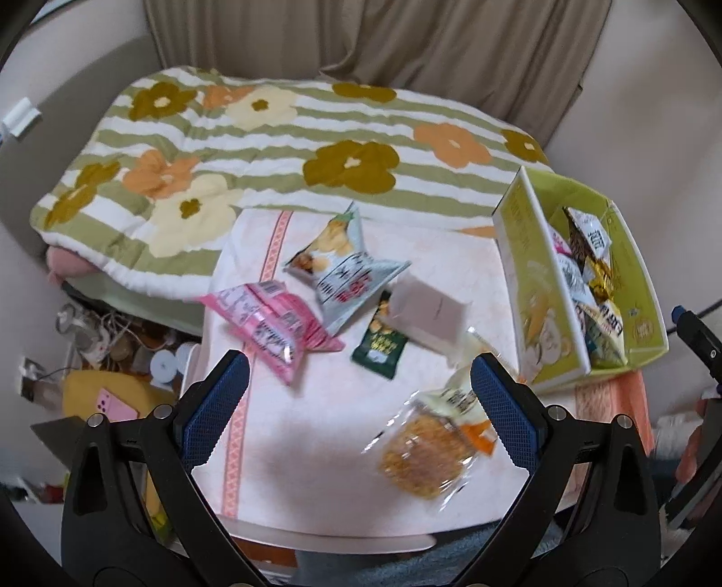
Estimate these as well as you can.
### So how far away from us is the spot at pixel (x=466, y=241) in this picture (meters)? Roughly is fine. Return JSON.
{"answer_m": 0.42}

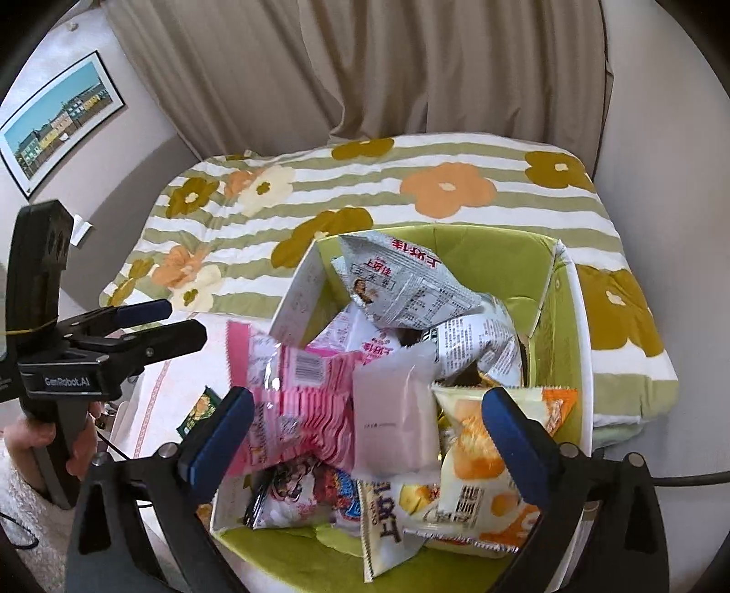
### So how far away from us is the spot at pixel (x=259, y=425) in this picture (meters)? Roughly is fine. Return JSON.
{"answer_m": 0.16}

